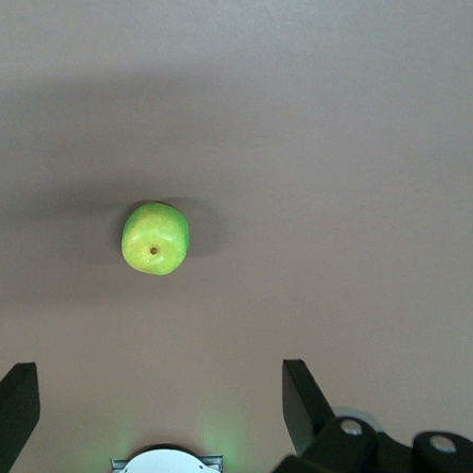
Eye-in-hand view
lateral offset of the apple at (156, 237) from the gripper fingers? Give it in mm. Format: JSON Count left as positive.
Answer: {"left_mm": 21}
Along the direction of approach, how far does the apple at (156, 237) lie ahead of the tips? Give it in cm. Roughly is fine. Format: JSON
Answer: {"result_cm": 29}
